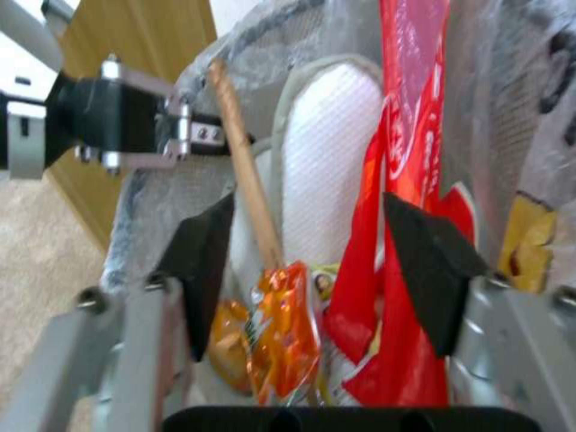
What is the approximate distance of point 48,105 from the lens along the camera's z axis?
0.152 m

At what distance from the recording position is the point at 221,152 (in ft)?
0.733

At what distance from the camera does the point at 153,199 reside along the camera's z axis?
0.678 ft

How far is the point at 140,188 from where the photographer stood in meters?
0.197

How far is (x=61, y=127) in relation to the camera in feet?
0.530

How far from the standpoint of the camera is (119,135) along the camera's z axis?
160mm

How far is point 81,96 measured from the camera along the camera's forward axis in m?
0.157

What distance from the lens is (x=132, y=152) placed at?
0.169 m

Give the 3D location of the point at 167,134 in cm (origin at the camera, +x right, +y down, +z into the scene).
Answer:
(-8.0, -3.8, 19.0)

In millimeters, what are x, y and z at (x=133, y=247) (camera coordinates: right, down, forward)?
(-103, 18, 192)

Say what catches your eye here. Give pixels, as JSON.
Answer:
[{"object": "orange wrapper", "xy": [282, 324]}]
